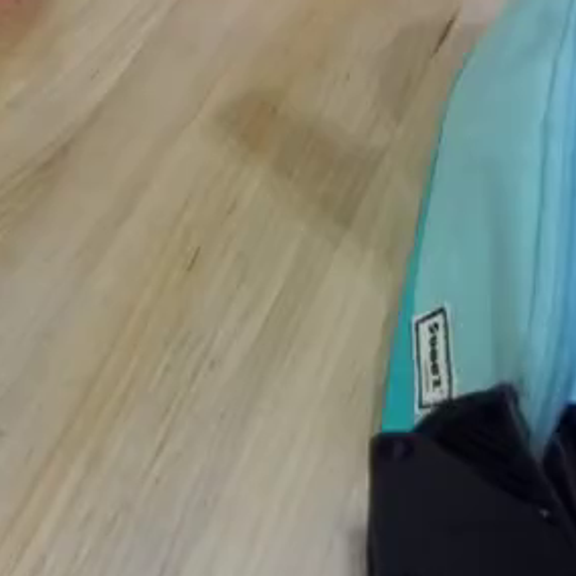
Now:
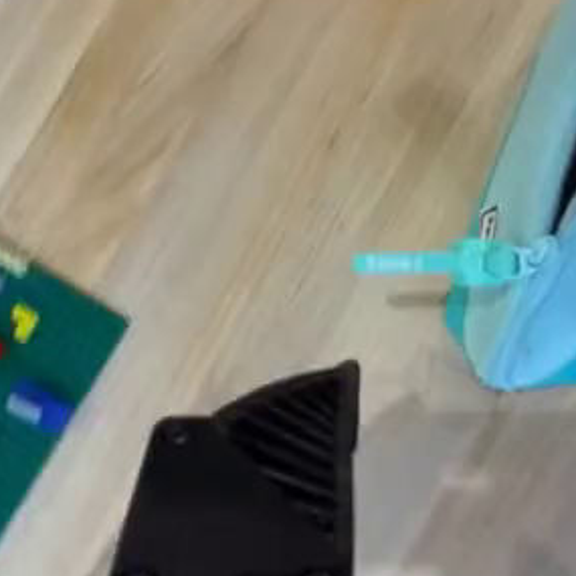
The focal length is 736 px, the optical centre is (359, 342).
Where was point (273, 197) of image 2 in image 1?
[115, 333]
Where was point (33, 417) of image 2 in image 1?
out of view
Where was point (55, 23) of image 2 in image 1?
out of view
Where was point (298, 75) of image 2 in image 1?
[141, 188]
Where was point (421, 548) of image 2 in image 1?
out of view
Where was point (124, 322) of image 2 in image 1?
out of view
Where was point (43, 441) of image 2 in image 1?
out of view
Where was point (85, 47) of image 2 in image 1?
out of view
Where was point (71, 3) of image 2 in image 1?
out of view
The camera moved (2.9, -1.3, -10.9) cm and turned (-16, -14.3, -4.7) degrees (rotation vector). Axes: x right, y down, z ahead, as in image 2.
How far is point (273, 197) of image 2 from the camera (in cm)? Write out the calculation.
Match in image 1: (115, 333)
Lens distortion: small
Without the rotation = (115, 333) rotated by (16, 14.3, 4.7) degrees = (311, 113)
Shift in y = 113 - 197 = -84 px
Pixels from centre = 113 - 342 = -229 px
Depth = (focal length × move down - pixels from centre × move ahead) / shift = (736 × (-1.3) - (-229) × (-10.9)) / (-84) = (-956.8 - 2496.1) / (-84) = -3452.9 / (-84) = 41.1 cm
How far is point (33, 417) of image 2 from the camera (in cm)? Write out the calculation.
Match in image 1: out of view, so can't triangulate
Estimated depth ≈ 39.4 cm
